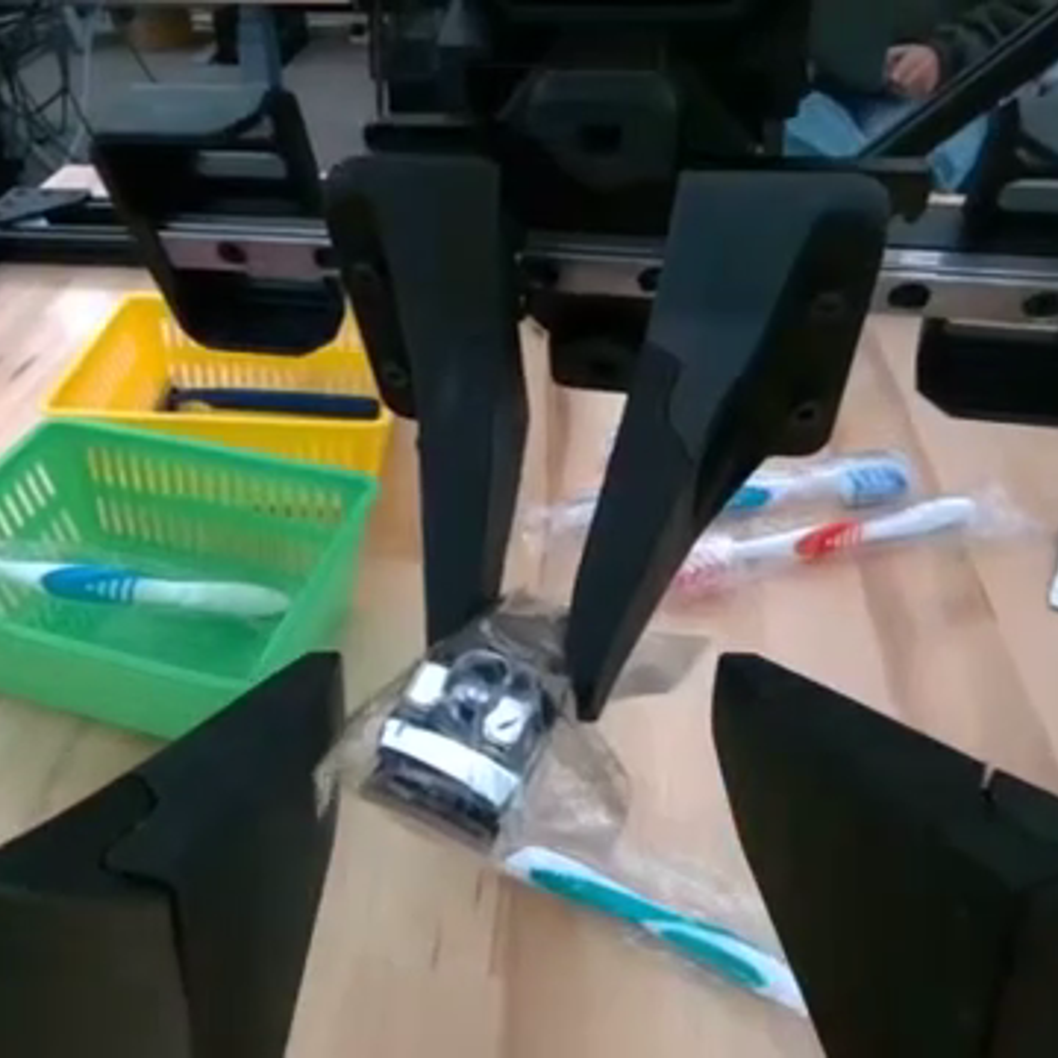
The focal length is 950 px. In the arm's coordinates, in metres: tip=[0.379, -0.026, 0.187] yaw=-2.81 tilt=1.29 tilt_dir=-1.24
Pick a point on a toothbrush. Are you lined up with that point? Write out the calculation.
Toothbrush: at (706, 950)
Going straight down, the gripper lands at: (536, 702)
Offset right in the picture ≈ 0.065 m
Offset up in the picture ≈ 0.076 m (measured parallel to the ground, though from here the point appears below the landing spot)
Picture right, in the arm's axes = (cos(yaw), sin(yaw)) = (cos(-2.81), sin(-2.81)) = (-0.946, -0.326)
Picture up, in the arm's axes = (-sin(yaw), cos(yaw)) = (0.326, -0.946)
Move = offset right · picture right + offset up · picture up = 0.065 · (-0.946, -0.326) + 0.076 · (0.326, -0.946) = (-0.037, -0.093) m
Goal = tip + move = (0.379, -0.026) + (-0.037, -0.093) = (0.342, -0.119) m
Length of the move = √((-0.037)² + (-0.093)²) = 0.100 m
Lined up (within 0.02 m)? 0.100 ≥ 0.02, so no
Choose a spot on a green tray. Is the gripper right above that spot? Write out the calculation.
Green tray: at (163, 504)
Going straight down, the gripper lands at: (536, 702)
Offset right in the picture ≈ -0.132 m
Offset up in the picture ≈ 0.256 m
Picture right, in the arm's axes = (cos(yaw), sin(yaw)) = (cos(-2.81), sin(-2.81)) = (-0.946, -0.326)
Picture up, in the arm's axes = (-sin(yaw), cos(yaw)) = (0.326, -0.946)
Move = offset right · picture right + offset up · picture up = -0.132 · (-0.946, -0.326) + 0.256 · (0.326, -0.946) = (0.208, -0.199) m
Goal = tip + move = (0.379, -0.026) + (0.208, -0.199) = (0.587, -0.225) m
Length of the move = √(0.208² + (-0.199)²) = 0.288 m
Lined up (within 0.02 m)? 0.288 ≥ 0.02, so no
